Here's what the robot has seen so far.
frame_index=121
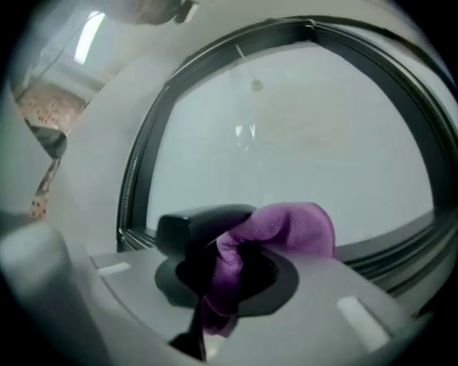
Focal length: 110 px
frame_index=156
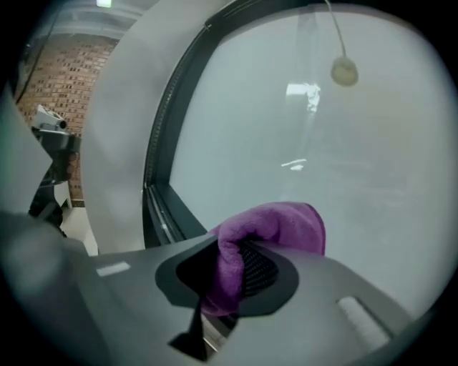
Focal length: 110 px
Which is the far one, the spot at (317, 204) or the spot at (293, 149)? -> The spot at (293, 149).
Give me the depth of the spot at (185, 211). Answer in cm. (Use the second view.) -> ~30.9cm.
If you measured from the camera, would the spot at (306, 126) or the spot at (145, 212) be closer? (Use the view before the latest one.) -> The spot at (306, 126).
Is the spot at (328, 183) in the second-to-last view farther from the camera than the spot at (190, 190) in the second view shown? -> No.
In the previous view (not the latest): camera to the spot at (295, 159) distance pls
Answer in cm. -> ~17.5cm.
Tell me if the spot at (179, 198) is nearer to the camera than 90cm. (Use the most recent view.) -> Yes.
